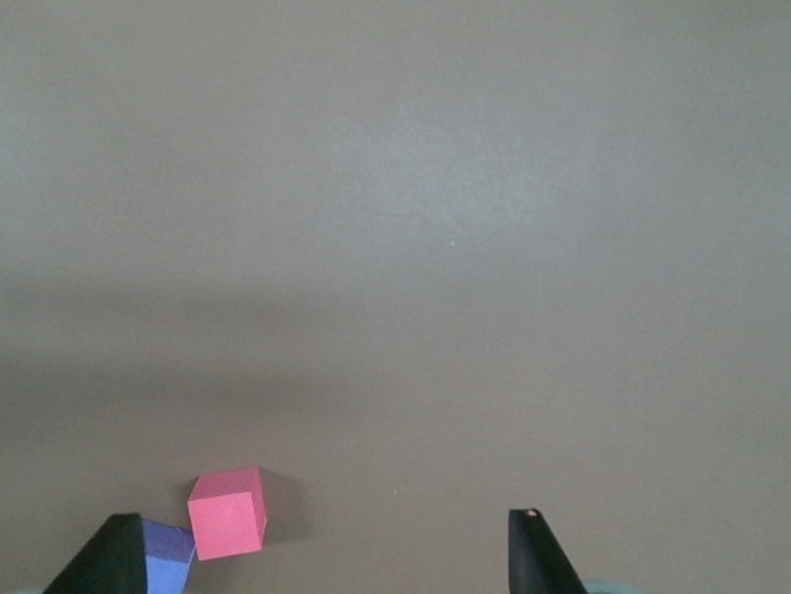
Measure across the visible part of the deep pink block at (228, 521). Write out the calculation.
Real size ≈ 7.8 cm
Edge pixels: (221, 473), (233, 555)
Size in pixels = √((233 - 221)² + (555 - 473)²) = 83 px
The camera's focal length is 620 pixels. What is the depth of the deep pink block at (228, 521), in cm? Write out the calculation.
Distance = focal length × real size / size in pixels = 620 × 7.8 / 83 = 58.3 cm
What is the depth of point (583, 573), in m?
0.646
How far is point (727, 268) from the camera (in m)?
0.614
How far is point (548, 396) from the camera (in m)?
0.624
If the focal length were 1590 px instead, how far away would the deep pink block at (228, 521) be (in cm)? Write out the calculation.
Distance = focal length × real size / size in pixels = 1590 × 7.8 / 83 = 149.4 cm
